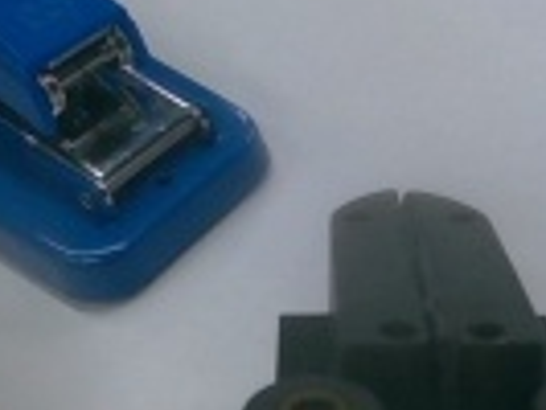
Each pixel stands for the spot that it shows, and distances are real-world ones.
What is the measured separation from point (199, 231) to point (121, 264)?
0.057ft

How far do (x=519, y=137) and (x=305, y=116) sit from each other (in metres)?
0.044

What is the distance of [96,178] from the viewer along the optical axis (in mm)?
155

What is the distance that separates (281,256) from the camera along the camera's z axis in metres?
0.163

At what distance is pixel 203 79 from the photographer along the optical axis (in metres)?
0.200

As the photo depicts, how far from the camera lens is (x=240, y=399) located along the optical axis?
143 millimetres

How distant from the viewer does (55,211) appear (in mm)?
160

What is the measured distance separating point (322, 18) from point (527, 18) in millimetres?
48

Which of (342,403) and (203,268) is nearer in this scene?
(342,403)

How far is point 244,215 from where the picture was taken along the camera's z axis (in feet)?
0.560

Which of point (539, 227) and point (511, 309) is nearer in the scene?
point (511, 309)

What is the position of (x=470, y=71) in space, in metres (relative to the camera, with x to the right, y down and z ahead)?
(0.043, -0.029, 0.193)

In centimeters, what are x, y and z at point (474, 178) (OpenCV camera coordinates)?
(3.9, -0.5, 17.2)

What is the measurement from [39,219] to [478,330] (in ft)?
0.341

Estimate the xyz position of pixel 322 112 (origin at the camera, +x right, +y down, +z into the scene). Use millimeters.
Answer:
(11, -19, 189)

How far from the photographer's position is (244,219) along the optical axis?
0.170 m

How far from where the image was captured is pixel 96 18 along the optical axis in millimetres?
156

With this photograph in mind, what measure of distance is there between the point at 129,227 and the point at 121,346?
20 millimetres

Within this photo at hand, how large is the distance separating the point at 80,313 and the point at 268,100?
0.064m

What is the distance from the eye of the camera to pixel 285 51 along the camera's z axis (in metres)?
0.205

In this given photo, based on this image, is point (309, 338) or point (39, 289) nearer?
point (309, 338)
